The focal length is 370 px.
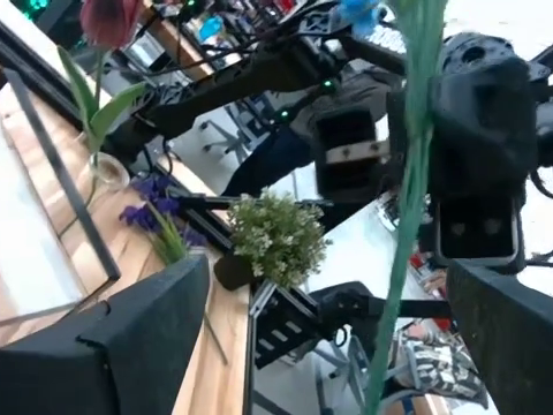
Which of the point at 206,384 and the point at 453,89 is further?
the point at 206,384

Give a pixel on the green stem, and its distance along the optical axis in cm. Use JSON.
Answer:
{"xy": [410, 173], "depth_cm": 13.5}

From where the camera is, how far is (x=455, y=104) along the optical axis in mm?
166

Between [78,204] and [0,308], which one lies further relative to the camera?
[78,204]

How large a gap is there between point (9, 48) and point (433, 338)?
8.044ft

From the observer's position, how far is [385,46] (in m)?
0.379

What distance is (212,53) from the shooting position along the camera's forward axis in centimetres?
175.8

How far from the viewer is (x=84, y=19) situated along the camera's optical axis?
26.4cm

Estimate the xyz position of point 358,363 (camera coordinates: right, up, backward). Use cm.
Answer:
(54.5, -102.7, -241.0)

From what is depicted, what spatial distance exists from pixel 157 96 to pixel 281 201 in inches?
10.45

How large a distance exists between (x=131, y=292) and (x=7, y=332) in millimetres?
362

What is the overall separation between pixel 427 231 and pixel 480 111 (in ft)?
0.264

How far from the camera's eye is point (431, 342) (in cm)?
224.3

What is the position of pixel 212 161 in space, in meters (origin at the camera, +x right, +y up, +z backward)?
(-0.513, 0.369, -3.080)

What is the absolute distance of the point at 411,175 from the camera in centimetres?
13.5

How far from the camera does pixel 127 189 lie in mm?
651

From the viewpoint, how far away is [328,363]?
102.30 inches

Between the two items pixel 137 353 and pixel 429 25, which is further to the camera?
pixel 429 25
